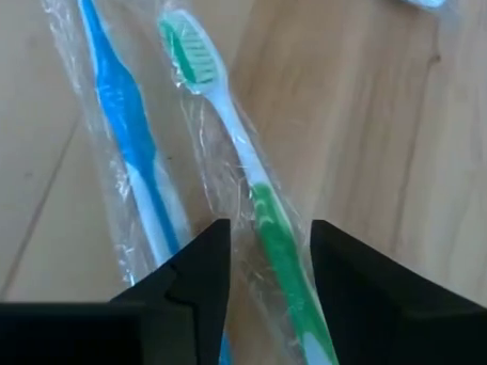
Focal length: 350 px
**Question:** What's the camera depth reading for the green brush seen at (278, 231)?
(A) 5in
(B) 3in
(C) 2in
**Answer:** (A) 5in

